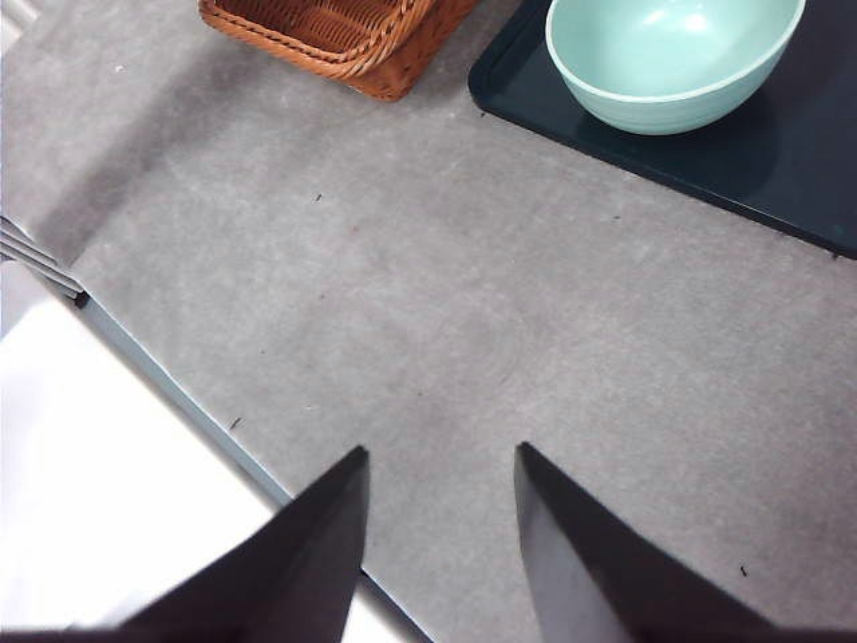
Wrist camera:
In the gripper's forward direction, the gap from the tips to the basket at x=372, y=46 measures 28.4cm.
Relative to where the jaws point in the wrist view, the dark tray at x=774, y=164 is 3.4cm up.
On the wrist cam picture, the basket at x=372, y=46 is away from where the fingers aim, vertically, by 9.3cm up.
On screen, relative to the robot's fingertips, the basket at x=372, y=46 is higher.
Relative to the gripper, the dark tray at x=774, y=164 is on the right.
